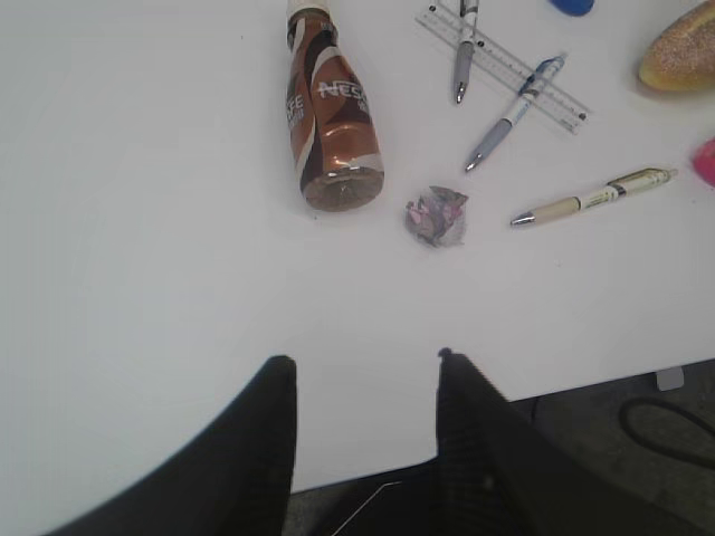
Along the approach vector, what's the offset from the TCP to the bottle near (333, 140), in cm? 24.6 centimetres along the approach axis.
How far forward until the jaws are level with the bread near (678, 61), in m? About 0.352 metres, forward only.
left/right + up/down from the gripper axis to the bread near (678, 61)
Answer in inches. The alignment correction needed for the bread near (678, 61) in the gripper frame is 9.5 inches right and 2.1 inches up.
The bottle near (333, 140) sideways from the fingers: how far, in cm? 2.0 centimetres left to line up with the bottle near (333, 140).
